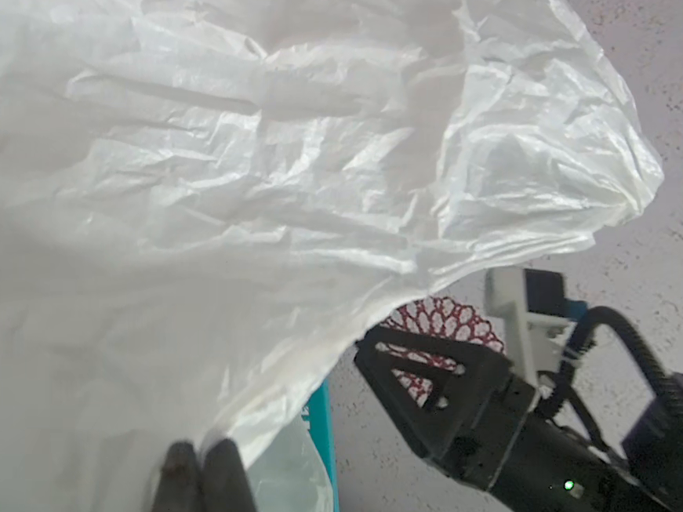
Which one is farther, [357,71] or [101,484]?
[357,71]

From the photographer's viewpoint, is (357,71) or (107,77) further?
(357,71)

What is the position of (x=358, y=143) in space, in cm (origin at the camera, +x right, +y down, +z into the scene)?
(0.4, -2.8, 14.2)

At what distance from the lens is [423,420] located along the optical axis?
1.082ft

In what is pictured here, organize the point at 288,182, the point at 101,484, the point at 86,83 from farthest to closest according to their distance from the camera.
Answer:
1. the point at 288,182
2. the point at 86,83
3. the point at 101,484

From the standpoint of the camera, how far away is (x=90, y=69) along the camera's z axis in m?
0.113

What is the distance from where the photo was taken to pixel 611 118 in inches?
6.83

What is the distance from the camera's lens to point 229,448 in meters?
0.093

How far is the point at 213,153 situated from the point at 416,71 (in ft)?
0.198

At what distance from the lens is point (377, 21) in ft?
0.473

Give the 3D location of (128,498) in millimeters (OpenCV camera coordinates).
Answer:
(-34, 36, 84)

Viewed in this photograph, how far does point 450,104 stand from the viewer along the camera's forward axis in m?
0.148

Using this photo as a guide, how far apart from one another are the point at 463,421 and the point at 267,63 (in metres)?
0.245

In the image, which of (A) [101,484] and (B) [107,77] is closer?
(A) [101,484]

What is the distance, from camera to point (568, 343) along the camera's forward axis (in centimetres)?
38.3

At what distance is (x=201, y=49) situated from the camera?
4.93 inches

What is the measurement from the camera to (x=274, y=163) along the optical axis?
13.2 cm

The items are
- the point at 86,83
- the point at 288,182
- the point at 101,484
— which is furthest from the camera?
the point at 288,182

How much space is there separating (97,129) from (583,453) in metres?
0.323

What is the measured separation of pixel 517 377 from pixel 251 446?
267 mm

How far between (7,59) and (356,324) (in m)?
0.096

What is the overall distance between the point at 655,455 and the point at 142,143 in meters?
0.330

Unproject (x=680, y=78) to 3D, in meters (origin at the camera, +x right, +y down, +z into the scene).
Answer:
(0.378, -0.200, 0.691)
